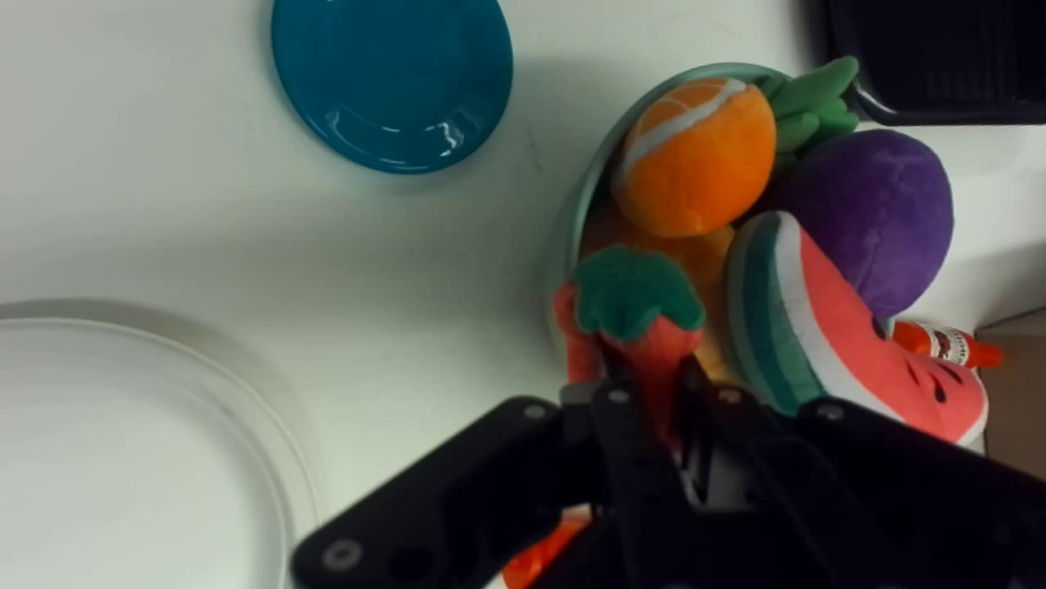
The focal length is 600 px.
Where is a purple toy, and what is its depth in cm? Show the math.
Position in the image: (875, 218)
Edge pixels: (811, 150), (939, 268)
Span in pixels = √((939 - 811)² + (268 - 150)²) = 174 px
Actual span ≈ 6.4 cm
Depth = focal length · actual span / span in pixels = 600 · 6.4 / 174 = 22.1 cm
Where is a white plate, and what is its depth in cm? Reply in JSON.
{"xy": [155, 466], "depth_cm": 21.6}
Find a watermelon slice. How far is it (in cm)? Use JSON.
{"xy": [824, 320], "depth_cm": 18.5}
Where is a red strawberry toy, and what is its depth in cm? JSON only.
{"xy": [640, 298], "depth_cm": 15.3}
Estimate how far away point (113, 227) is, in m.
0.212
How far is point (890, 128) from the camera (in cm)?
39.5
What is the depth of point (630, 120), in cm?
20.4
